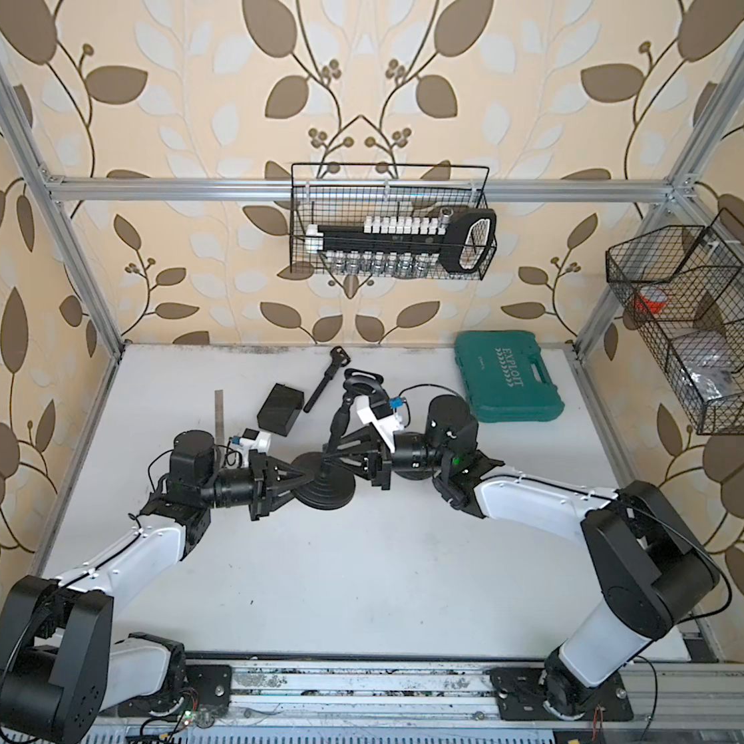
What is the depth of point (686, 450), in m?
0.933
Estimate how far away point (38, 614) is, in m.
0.466
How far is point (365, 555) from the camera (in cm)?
90.5
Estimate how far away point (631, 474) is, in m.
1.058
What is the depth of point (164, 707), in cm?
69.0
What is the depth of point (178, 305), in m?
1.176
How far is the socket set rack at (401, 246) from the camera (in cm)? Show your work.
Real size ~ 10.5 cm
Endpoints: (401, 217), (401, 275)
Apparent size = 275 - 217 = 58 px
Focal length ~ 490 px
Depth = focal length * real size / apparent size = 490 * 10.5 / 58 = 88.7 cm
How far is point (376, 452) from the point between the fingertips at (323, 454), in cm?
8.7
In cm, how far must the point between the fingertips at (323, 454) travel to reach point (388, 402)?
14.0
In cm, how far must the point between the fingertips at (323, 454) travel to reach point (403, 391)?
16.4
